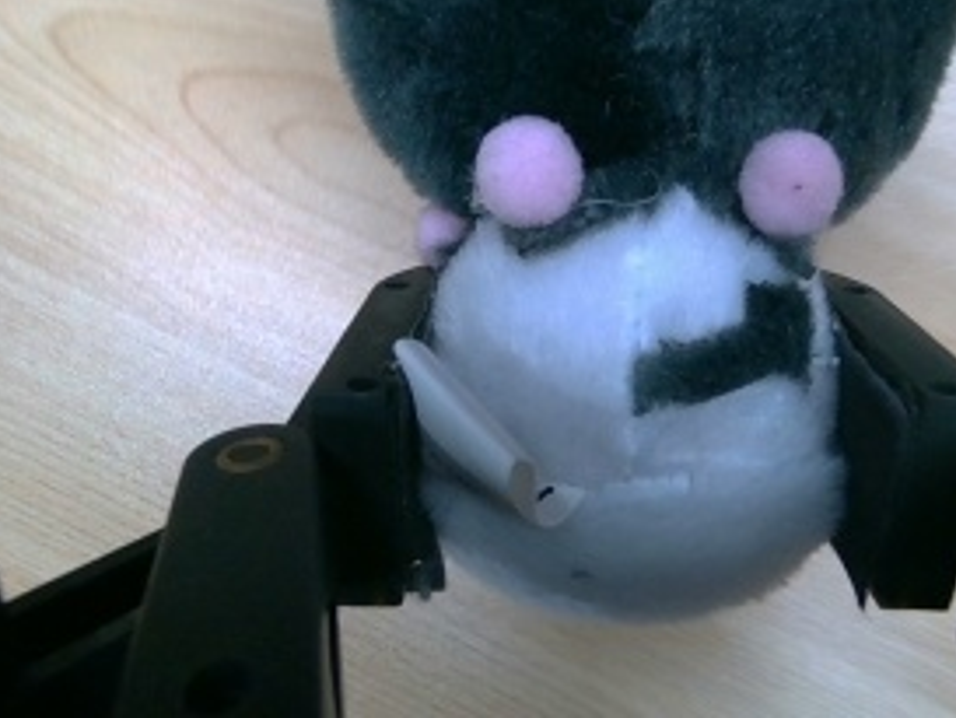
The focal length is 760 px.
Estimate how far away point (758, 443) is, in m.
0.075
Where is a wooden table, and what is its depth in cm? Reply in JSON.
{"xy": [29, 229], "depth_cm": 15.5}
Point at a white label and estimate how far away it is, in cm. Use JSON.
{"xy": [485, 443], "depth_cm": 7.5}
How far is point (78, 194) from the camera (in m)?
0.154
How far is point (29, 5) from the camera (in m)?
0.153
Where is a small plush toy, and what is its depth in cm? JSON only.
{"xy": [656, 22], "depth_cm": 6.6}
